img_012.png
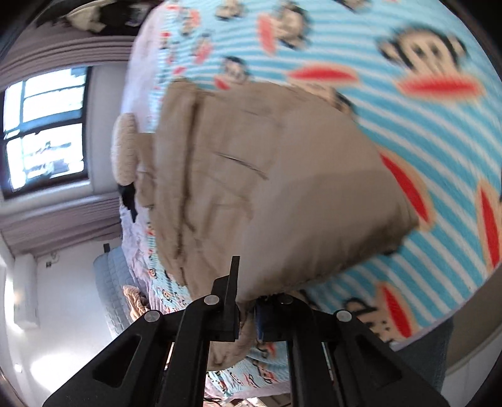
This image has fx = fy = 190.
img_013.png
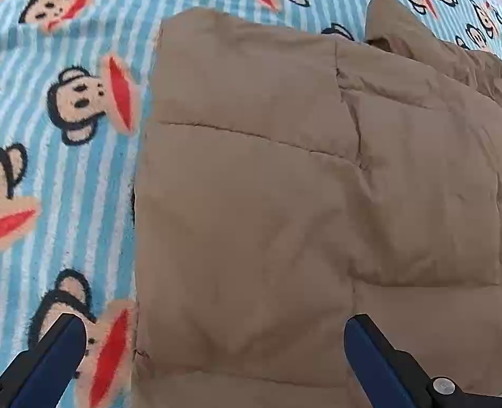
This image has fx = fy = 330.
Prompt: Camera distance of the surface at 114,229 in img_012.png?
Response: The surface at 114,229 in img_012.png sits about 2097 millimetres away.

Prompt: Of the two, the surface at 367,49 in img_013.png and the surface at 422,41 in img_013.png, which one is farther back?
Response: The surface at 422,41 in img_013.png is deeper.

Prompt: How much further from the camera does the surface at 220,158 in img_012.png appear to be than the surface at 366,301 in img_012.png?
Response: That's about 100 millimetres.

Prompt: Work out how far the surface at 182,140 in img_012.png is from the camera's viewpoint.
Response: It's about 289 millimetres away.

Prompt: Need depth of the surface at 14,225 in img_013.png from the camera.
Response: I'd estimate 169 millimetres.

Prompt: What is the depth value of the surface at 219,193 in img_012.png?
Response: It's roughly 255 millimetres from the lens.

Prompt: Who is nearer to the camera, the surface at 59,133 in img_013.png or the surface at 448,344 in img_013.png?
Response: The surface at 448,344 in img_013.png sits closer.

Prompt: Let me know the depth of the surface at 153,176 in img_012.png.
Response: Looks like 473 millimetres.

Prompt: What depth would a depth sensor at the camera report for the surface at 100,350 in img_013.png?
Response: It's about 162 millimetres away.

